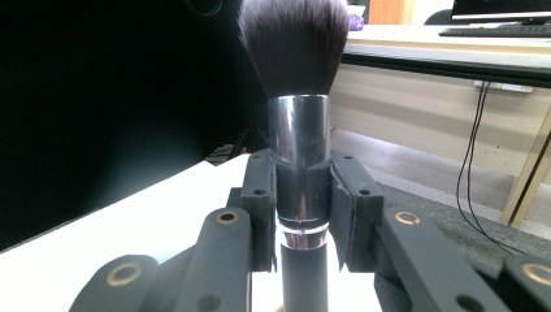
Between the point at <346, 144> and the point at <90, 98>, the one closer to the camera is the point at <90, 98>.
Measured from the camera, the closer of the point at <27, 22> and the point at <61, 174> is the point at <27, 22>.
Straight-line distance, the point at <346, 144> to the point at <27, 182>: 145.4 centimetres.
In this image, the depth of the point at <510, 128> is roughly 105.3 centimetres.
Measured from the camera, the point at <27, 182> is 90.8 centimetres away.
